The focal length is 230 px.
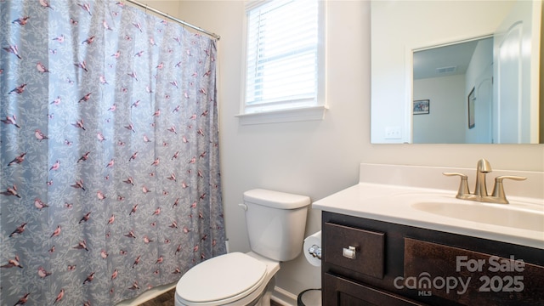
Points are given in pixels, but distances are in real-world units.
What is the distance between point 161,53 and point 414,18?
1.50 meters

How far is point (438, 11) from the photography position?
106 centimetres

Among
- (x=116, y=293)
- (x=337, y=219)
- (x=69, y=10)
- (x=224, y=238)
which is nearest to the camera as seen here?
(x=337, y=219)

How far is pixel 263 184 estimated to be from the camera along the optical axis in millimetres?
1645

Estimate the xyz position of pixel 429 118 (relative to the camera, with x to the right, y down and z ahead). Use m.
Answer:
(0.72, -0.16, 1.07)

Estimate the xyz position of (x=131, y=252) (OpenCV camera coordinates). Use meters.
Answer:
(-0.89, 0.63, 1.48)

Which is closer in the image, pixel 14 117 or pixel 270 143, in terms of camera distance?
pixel 14 117

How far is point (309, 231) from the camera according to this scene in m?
1.42

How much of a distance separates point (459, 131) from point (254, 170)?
1.18m

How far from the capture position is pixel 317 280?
1.41 metres

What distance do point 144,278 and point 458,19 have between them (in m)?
2.24

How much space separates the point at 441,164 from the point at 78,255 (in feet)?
6.20

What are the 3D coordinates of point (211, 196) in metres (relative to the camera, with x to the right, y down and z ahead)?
(-0.48, 0.35, 1.84)

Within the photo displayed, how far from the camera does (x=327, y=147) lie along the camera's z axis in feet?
4.43

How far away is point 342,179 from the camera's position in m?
1.30

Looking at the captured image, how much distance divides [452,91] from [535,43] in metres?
0.28

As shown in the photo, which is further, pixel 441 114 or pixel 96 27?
pixel 96 27

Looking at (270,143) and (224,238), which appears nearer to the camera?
(270,143)

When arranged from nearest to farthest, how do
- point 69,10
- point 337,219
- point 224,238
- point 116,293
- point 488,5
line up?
point 337,219 → point 488,5 → point 69,10 → point 116,293 → point 224,238

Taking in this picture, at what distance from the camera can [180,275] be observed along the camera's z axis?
171 centimetres

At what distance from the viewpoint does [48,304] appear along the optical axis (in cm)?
118

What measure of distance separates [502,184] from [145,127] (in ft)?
5.99

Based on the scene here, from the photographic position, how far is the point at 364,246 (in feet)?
2.39
